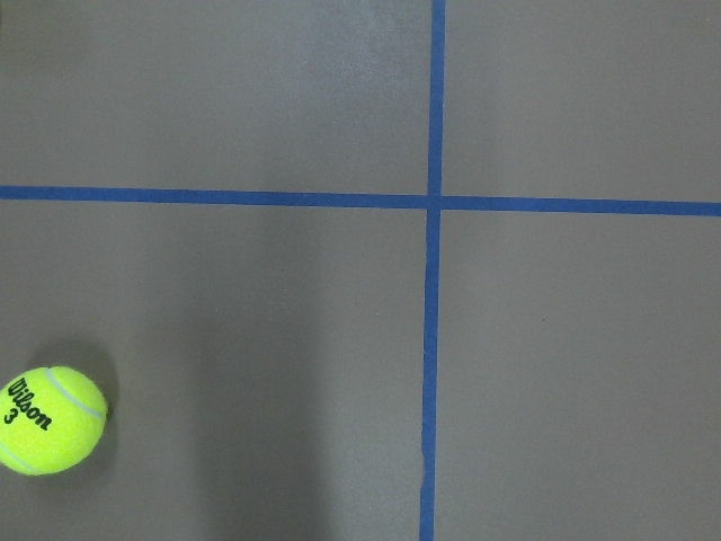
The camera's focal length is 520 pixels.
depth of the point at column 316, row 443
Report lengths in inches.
14.9 inches
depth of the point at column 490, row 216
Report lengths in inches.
15.2 inches
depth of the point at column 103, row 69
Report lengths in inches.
15.4 inches
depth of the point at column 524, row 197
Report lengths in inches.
15.2 inches
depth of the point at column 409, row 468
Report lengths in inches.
14.9 inches
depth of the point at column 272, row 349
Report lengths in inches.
15.0 inches
